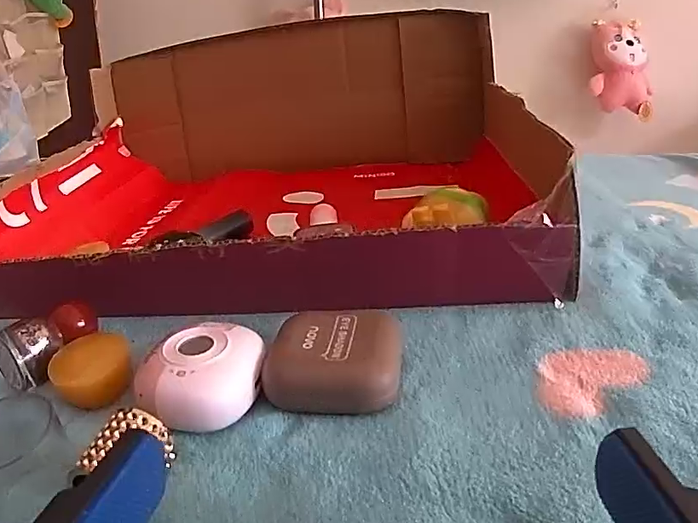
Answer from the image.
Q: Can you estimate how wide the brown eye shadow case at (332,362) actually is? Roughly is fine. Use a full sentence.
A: Edge to edge, the brown eye shadow case at (332,362) spans 5 centimeters.
